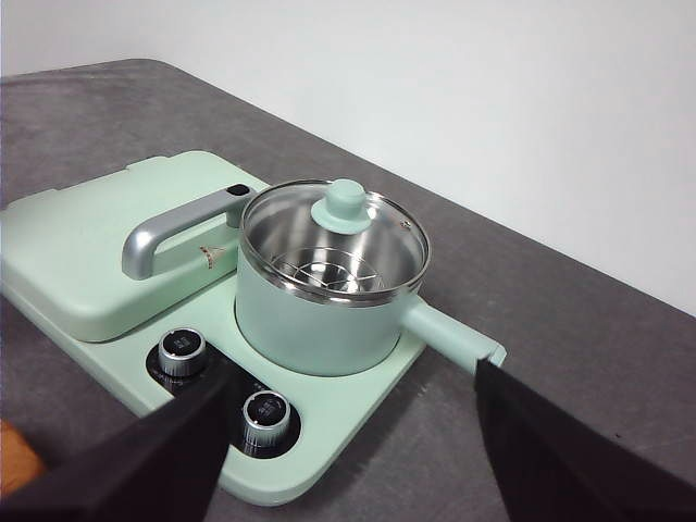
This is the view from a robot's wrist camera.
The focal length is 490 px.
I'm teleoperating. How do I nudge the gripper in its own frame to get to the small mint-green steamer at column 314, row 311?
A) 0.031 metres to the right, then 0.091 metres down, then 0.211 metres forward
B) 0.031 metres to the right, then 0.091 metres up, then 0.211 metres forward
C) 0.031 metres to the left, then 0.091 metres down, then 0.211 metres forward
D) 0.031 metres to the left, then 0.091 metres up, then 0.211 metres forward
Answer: C
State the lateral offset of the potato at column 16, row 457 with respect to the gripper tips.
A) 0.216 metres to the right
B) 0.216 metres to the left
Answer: B
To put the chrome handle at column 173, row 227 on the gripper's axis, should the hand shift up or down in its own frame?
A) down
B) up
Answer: A
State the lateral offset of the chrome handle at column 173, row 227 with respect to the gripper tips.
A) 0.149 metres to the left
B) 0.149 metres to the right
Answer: A
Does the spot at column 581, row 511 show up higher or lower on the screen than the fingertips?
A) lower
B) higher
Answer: A
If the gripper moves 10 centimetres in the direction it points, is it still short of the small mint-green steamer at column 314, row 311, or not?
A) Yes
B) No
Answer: A
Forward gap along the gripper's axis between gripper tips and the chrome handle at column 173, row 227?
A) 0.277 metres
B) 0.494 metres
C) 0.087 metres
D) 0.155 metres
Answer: A
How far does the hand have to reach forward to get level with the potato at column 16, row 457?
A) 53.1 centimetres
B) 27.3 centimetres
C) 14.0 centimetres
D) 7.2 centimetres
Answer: C
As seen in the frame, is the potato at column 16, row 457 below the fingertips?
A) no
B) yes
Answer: B
